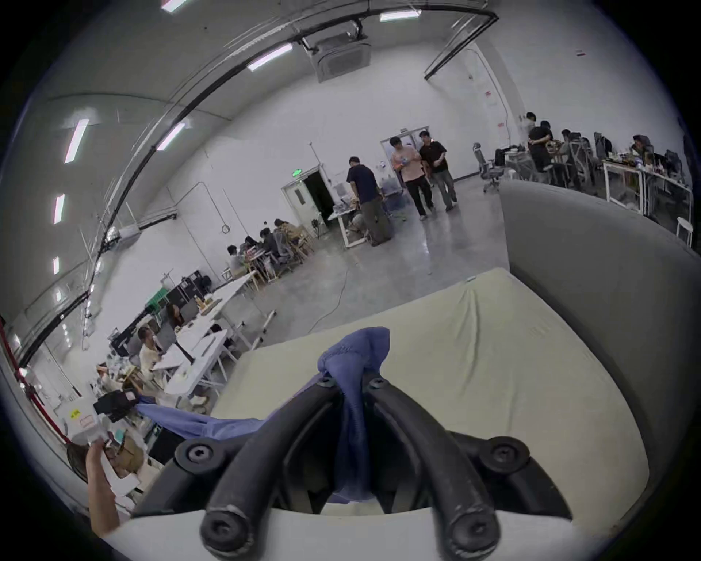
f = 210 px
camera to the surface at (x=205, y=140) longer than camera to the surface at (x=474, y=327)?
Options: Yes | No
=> Yes
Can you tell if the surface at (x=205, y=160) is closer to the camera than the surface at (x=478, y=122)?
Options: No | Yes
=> No
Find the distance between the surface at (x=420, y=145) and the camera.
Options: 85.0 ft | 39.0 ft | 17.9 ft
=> 17.9 ft
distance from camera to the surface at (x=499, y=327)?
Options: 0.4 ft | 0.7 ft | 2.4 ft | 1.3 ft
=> 2.4 ft
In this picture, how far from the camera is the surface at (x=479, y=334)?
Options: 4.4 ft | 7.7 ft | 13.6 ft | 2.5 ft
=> 2.5 ft
